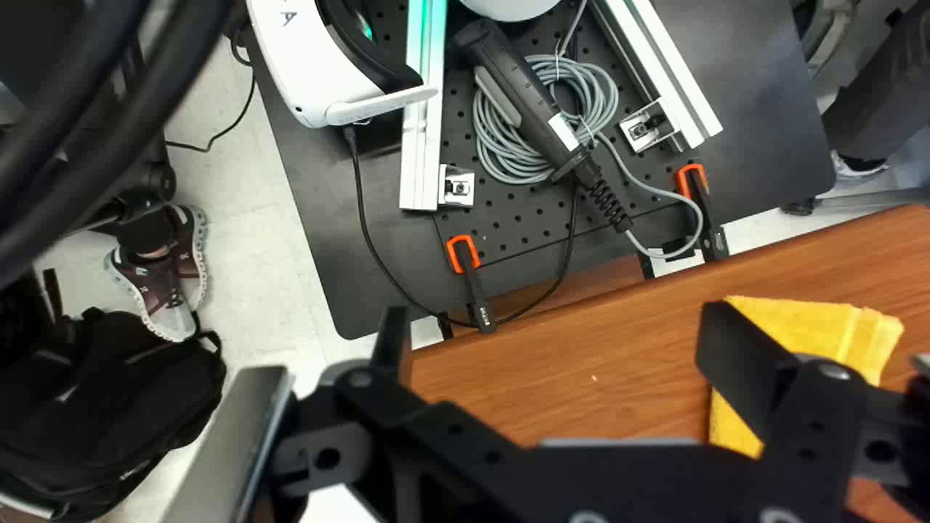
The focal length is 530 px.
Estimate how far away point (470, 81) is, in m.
0.582
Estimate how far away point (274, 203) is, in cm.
135.9
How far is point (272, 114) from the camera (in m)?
0.575
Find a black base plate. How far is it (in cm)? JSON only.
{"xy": [320, 240], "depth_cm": 58.9}
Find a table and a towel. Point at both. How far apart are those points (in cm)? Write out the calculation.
Table: pixel (523, 393), depth ≈ 56.2 cm
Towel: pixel (821, 330), depth ≈ 52.0 cm
Offset across the image ≈ 29.5 cm
Depth offset = 56.2 − 52.0 = 4.2 cm
Distance = √(offset across the image² + depth offset²) = √(29.5² + 4.2²) = 29.8 cm
